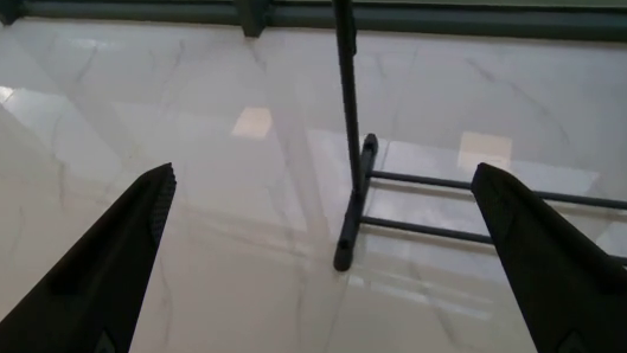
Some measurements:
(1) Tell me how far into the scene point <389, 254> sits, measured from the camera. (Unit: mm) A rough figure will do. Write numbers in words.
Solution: nine hundred twelve millimetres
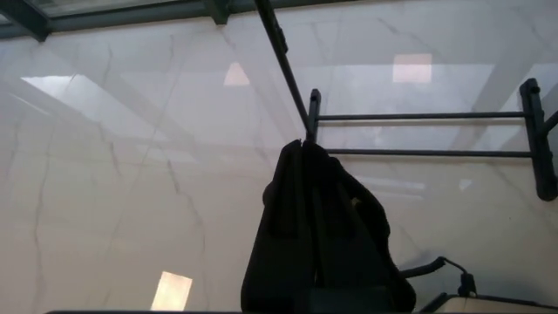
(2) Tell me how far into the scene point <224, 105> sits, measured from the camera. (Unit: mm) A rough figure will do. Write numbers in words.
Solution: one thousand two hundred seventy-five millimetres
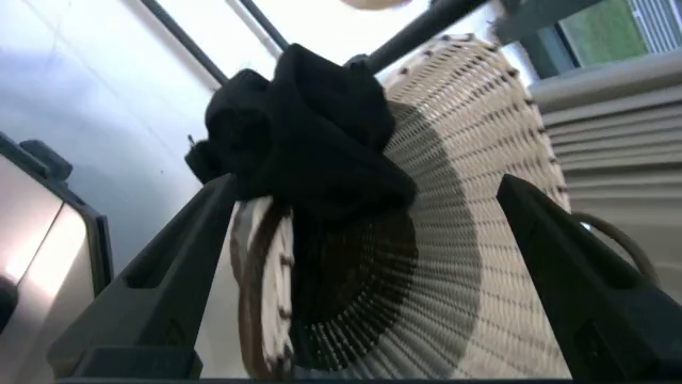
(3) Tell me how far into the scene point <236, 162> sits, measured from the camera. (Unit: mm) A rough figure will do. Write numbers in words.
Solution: two hundred forty-three millimetres
